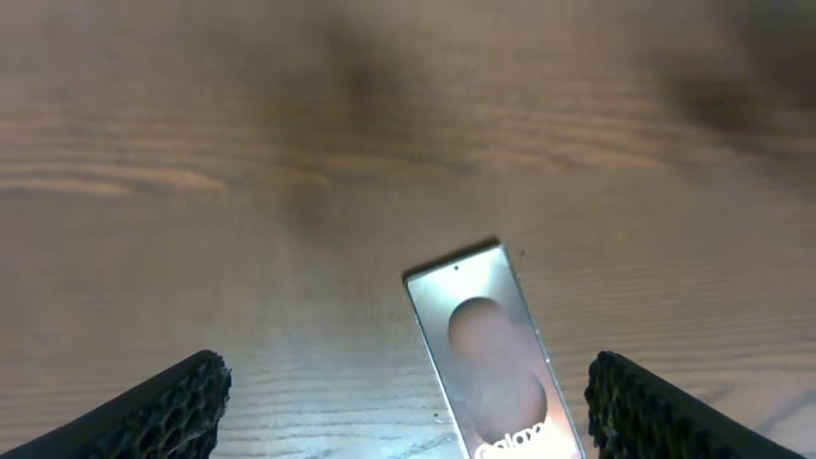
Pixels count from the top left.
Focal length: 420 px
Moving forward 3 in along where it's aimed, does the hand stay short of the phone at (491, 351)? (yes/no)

Yes.

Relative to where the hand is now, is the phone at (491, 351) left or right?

Right.

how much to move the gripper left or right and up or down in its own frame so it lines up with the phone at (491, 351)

Right by 2.2 in, down by 5.1 in.

